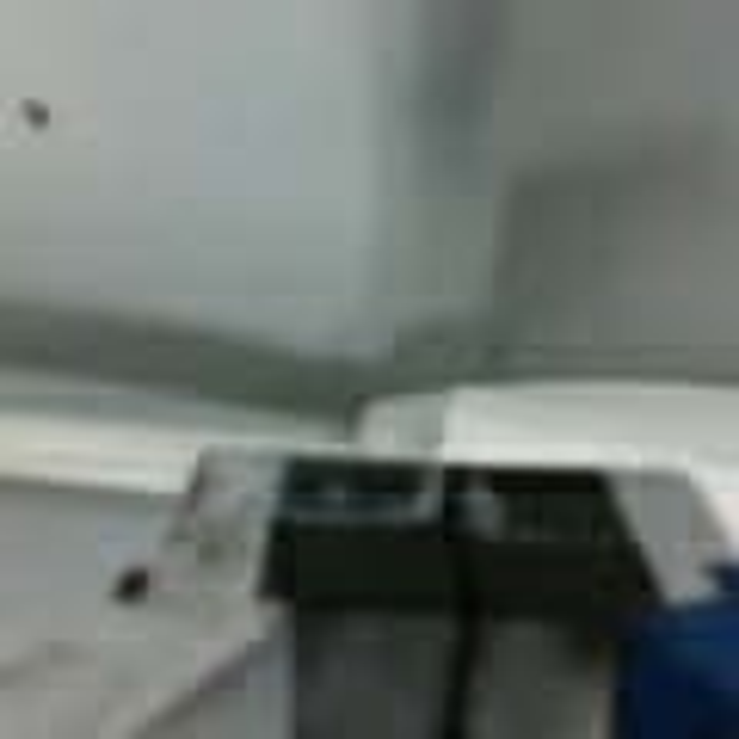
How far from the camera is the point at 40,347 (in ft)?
0.299

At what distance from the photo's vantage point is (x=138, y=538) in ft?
0.338

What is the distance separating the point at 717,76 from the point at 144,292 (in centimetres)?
5.4

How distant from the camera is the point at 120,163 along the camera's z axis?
8.4 centimetres

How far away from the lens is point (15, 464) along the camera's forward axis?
8.7 cm

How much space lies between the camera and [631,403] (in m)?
0.086

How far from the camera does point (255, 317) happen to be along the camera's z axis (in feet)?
0.293

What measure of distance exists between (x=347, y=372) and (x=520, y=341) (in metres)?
0.017

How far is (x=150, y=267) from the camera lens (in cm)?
8.8

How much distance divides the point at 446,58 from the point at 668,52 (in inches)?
0.72

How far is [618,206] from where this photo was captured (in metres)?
0.084

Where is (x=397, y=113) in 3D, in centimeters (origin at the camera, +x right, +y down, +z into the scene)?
(0.0, -2.5, 8.1)

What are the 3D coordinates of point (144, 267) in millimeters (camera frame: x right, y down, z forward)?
(-24, -12, 88)

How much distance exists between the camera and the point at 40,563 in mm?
105

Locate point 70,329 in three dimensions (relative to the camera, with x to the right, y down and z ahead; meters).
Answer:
(-0.032, -0.007, 0.090)

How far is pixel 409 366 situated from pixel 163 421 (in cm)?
2.5
